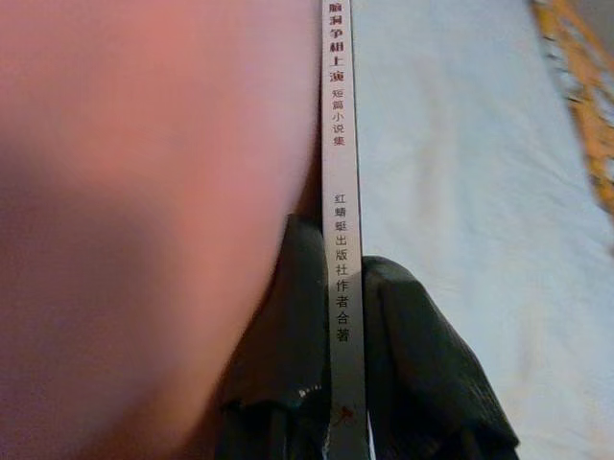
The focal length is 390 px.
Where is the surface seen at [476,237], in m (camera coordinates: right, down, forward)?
(0.143, 0.005, 0.338)

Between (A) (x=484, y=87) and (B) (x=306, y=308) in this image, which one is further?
(A) (x=484, y=87)

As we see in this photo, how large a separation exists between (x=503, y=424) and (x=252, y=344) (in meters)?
0.04

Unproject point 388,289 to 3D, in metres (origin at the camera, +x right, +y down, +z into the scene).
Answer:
(0.014, 0.011, 0.071)

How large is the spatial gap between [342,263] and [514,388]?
0.28 meters

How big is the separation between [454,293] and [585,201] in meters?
0.38

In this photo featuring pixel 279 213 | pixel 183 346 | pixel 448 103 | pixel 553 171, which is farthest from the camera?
pixel 553 171

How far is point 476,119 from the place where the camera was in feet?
1.41

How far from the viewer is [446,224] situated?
0.32 metres

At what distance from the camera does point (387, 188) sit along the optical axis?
0.955ft

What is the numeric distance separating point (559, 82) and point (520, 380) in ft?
1.98

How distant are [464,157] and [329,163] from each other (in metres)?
0.33

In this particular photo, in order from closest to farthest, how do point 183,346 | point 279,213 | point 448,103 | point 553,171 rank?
point 183,346
point 279,213
point 448,103
point 553,171

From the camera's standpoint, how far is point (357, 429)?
7.1 centimetres

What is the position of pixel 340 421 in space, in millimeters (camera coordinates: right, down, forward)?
(5, 35, 72)

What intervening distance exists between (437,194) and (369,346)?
282 millimetres

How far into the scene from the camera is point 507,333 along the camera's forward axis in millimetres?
313

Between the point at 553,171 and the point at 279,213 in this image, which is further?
the point at 553,171

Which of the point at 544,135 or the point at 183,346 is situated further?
the point at 544,135

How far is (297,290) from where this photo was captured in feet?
0.22

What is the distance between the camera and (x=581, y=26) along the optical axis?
0.91 meters

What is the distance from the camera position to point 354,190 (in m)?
0.09

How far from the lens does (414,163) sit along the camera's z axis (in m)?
0.33
